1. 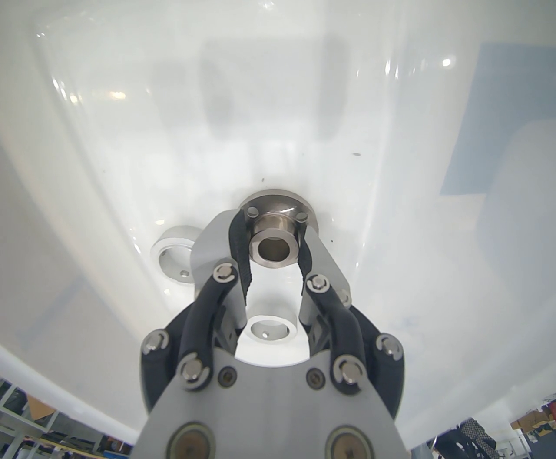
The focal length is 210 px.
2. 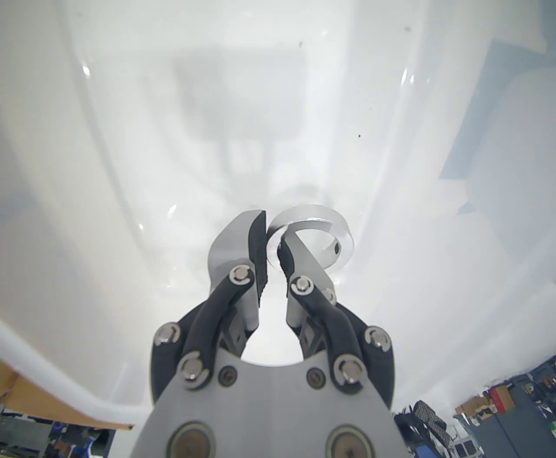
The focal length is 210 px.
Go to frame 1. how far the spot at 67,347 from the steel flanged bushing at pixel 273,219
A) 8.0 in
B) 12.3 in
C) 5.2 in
A)
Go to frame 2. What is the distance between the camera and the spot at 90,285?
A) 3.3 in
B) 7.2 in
B)
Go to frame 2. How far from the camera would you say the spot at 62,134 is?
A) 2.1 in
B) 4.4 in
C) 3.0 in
B)
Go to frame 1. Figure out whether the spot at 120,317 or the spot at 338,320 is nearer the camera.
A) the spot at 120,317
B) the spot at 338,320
B)
